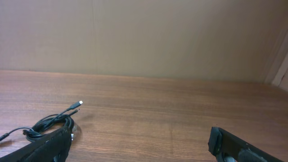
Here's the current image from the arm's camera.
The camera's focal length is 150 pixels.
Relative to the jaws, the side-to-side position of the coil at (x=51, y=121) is 21.6 cm to the left.
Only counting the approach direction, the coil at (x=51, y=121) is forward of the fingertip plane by 19.7 cm.
